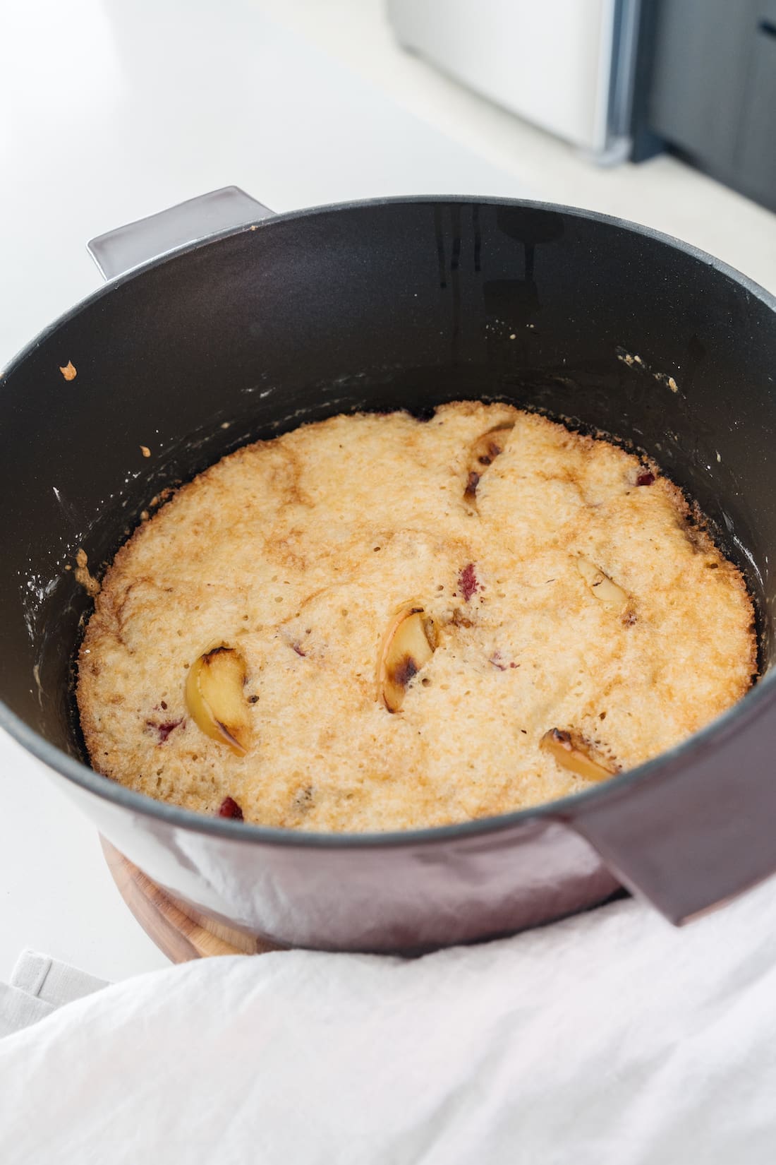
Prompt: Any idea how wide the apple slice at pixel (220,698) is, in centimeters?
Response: Maybe 2.1 centimeters.

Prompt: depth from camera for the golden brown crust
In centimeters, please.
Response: About 59.6 centimeters from the camera.

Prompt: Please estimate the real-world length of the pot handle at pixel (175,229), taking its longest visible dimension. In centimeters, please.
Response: close to 6.9 centimeters

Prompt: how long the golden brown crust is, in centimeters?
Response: Roughly 24.3 centimeters at its longest.

